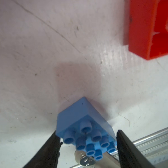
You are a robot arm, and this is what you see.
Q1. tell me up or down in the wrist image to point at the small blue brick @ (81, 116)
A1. up

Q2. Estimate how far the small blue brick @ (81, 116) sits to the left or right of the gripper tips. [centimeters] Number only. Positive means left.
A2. +0.5

